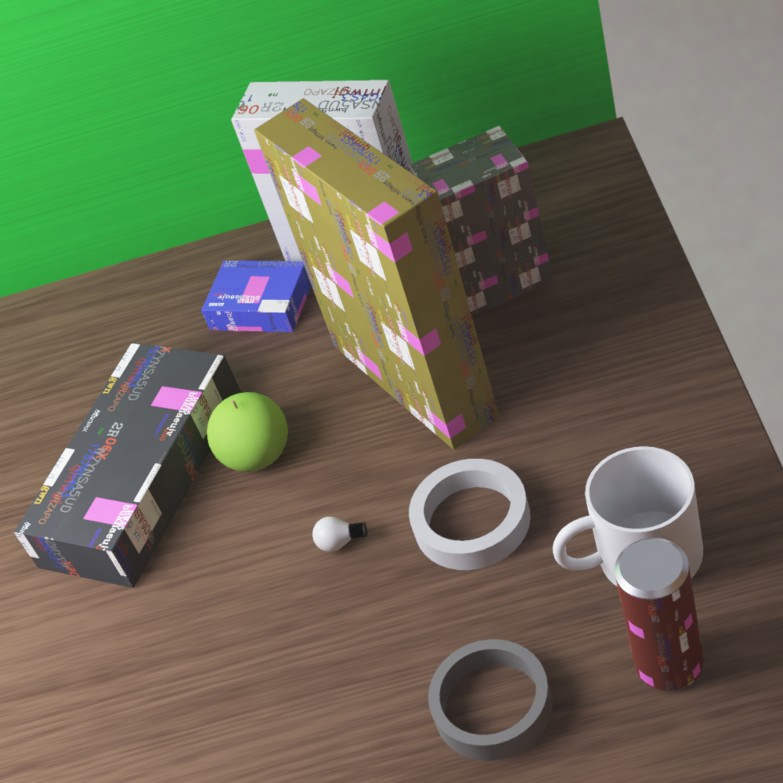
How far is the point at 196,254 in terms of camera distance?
1.667 m

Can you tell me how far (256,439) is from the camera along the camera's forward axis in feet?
4.558

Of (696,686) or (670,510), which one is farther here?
(670,510)

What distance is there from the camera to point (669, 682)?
1.169 metres

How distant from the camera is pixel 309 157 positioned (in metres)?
1.279

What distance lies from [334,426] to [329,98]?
30.9 centimetres

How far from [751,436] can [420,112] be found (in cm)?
60.4

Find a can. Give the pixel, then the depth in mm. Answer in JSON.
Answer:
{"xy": [660, 613], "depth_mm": 1102}

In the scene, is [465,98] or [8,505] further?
[465,98]

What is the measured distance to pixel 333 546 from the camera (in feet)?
4.374

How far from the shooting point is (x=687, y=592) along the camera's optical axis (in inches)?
43.44

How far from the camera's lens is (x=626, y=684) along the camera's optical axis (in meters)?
1.196

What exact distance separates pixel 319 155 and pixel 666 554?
0.441 metres

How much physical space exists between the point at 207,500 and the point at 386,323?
0.246 metres

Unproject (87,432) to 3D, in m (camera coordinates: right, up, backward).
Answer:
(-0.284, -0.038, -1.438)

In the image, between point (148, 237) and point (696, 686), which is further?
point (148, 237)

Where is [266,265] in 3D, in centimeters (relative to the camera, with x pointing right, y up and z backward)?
(-12.8, 12.9, -158.1)

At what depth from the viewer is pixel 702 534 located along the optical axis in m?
1.273
